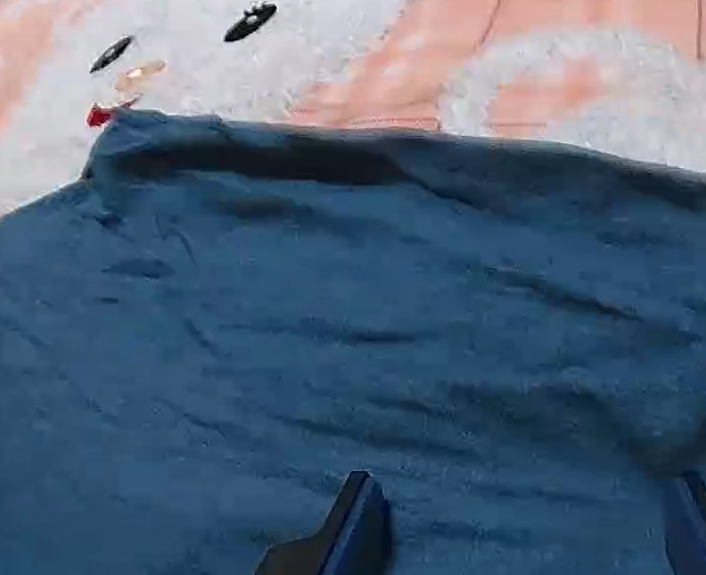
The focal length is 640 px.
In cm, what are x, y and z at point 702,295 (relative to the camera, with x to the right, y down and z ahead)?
(6.9, 0.1, 11.1)

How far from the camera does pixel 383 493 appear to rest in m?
0.120

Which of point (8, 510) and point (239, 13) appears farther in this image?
point (239, 13)

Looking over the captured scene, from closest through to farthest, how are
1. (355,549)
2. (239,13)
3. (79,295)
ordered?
(355,549), (79,295), (239,13)

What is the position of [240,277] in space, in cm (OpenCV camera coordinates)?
(-3.1, -0.3, 16.9)

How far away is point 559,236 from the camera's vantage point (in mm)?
133

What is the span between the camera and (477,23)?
218 millimetres

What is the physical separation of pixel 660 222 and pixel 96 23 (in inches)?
16.07

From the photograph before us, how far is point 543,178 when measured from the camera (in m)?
0.138

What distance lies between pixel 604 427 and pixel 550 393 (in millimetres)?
12

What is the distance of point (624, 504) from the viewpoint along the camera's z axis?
101 mm

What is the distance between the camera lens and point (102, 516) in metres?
0.148

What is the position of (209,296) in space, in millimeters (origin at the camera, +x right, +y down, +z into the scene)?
(-40, 2, 170)

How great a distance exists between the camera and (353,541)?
9.8cm

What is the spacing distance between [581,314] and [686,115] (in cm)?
7.9

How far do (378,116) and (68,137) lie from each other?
0.188 m

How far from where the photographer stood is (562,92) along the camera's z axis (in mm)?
178

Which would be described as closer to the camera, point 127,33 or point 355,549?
point 355,549

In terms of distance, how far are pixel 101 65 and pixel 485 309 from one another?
0.310 metres

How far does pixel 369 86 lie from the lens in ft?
0.705

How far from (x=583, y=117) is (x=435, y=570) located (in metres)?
0.129

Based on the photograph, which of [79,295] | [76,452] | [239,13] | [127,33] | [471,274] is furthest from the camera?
[127,33]

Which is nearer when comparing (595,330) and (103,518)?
(595,330)
